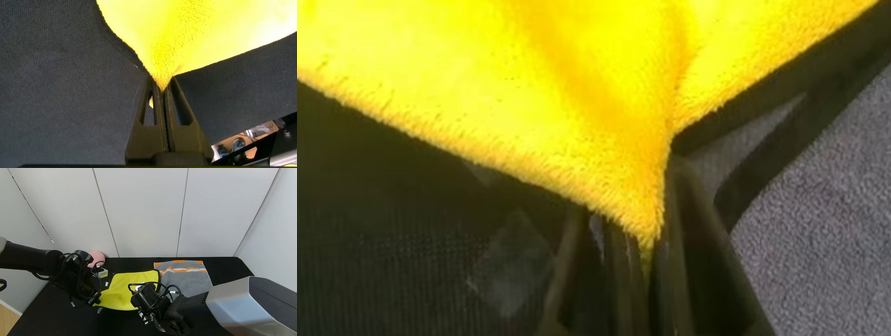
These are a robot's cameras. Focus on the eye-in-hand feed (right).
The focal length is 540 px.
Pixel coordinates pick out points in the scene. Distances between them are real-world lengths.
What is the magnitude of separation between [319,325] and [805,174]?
0.495 ft

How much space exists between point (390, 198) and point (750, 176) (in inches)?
4.20

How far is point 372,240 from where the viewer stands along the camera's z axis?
155 mm

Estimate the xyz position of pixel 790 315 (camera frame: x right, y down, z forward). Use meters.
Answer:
(0.060, 0.045, 0.163)

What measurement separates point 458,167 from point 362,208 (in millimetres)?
30

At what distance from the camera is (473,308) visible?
160 mm

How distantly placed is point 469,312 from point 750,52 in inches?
4.29

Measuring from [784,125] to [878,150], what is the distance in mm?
32

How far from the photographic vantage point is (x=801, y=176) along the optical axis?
164 mm

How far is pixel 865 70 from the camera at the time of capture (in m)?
0.17

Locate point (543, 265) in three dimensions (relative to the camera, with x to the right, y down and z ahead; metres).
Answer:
(-0.015, 0.030, 0.163)

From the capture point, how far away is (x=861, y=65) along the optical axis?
166 millimetres

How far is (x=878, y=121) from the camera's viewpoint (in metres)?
0.17

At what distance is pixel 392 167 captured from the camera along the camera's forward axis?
0.512 feet

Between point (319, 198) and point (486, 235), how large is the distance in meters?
0.05

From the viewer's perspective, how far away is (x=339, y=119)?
15.4 centimetres

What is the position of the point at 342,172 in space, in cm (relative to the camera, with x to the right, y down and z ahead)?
(-7.2, 0.1, 15.4)

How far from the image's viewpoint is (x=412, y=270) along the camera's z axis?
15.7cm
